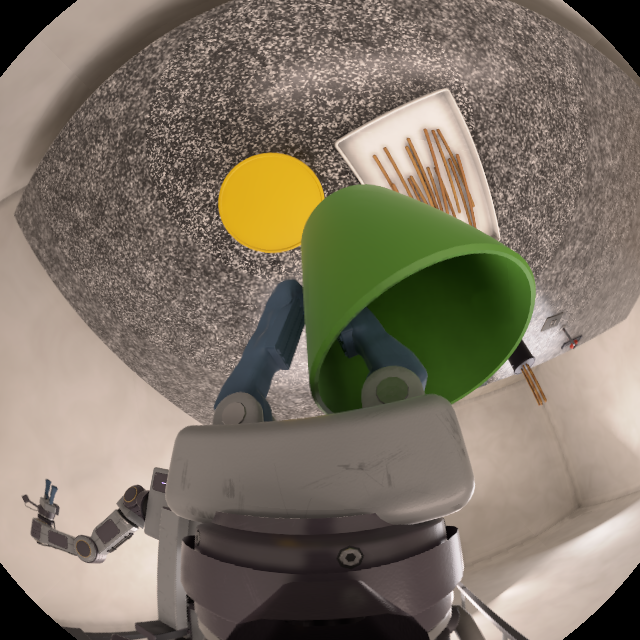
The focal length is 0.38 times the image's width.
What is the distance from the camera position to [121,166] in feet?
1.182

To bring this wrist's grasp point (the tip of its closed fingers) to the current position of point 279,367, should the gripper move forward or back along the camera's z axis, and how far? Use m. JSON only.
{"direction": "back", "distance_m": 0.022}

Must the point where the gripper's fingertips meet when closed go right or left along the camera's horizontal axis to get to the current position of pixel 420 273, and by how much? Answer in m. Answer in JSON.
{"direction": "right", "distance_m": 0.067}

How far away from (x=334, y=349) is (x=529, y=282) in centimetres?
8.6

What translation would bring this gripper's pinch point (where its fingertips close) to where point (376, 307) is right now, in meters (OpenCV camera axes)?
(0.041, 0.006, 0.030)

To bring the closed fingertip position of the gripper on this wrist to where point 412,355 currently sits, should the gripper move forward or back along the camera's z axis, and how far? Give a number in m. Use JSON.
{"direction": "back", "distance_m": 0.050}

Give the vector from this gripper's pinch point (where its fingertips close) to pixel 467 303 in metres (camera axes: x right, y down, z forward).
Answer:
(0.077, 0.006, -0.018)

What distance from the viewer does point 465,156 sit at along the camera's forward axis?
39.4 centimetres

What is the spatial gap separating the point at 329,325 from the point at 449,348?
0.085 m

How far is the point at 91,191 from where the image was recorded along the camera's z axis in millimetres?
377

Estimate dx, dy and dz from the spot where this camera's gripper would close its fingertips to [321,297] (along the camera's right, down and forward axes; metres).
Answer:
(0.005, 0.008, -0.055)

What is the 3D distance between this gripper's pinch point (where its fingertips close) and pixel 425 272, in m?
0.071

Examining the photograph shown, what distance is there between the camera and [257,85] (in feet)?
0.985

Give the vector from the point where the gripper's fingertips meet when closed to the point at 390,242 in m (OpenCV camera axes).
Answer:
(0.022, -0.004, -0.067)

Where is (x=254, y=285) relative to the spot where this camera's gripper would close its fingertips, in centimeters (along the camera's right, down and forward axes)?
(-17.5, -8.0, 52.0)

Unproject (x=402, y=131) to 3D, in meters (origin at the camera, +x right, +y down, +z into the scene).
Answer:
(0.170, -0.388, 0.372)

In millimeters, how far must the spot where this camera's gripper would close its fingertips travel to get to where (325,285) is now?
56

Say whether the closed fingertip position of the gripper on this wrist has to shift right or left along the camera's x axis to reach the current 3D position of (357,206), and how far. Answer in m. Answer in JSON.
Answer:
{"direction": "right", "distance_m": 0.019}

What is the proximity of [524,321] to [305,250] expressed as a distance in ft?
0.320

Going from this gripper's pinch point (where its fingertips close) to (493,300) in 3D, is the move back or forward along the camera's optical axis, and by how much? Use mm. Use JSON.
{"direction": "back", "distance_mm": 37}
